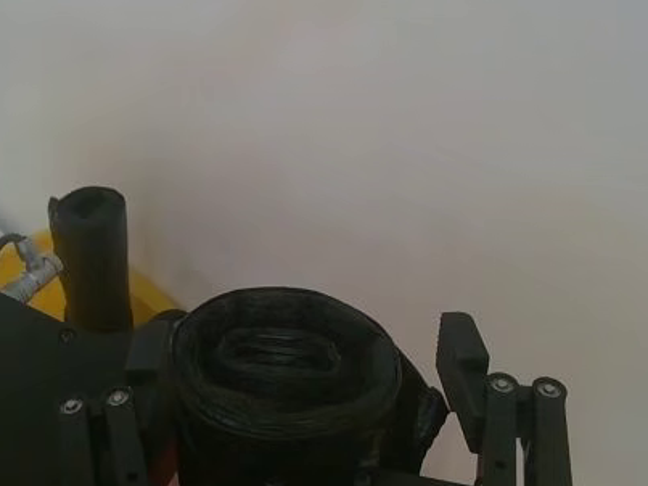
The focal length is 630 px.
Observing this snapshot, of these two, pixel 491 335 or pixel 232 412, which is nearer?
pixel 232 412

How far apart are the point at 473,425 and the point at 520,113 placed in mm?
140

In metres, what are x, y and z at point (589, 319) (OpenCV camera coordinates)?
(0.104, 0.030, 0.257)

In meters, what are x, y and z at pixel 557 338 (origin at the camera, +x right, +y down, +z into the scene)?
(0.096, 0.039, 0.268)

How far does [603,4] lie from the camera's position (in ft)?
0.698

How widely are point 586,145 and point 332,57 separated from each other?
0.119 metres

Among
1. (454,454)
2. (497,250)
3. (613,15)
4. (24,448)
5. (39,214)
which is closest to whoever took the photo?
(24,448)

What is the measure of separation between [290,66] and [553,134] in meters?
0.132

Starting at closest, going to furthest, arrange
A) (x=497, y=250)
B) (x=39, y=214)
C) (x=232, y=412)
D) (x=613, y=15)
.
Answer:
1. (x=232, y=412)
2. (x=613, y=15)
3. (x=497, y=250)
4. (x=39, y=214)

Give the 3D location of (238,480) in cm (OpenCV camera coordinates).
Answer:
(-1.6, 4.3, 11.6)

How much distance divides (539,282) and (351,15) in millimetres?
139

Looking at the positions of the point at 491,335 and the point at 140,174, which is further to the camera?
the point at 140,174

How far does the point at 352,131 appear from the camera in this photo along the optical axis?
0.977 ft

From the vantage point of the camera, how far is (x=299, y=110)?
315 mm

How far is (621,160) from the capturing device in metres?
0.227

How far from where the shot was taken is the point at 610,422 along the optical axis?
26.7cm

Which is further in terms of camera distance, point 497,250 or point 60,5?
point 60,5

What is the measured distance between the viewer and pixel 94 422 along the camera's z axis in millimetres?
138

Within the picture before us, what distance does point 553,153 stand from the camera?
9.51 inches

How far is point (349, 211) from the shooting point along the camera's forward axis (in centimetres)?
31.8

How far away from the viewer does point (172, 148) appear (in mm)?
397

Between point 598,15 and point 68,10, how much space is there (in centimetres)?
34.7
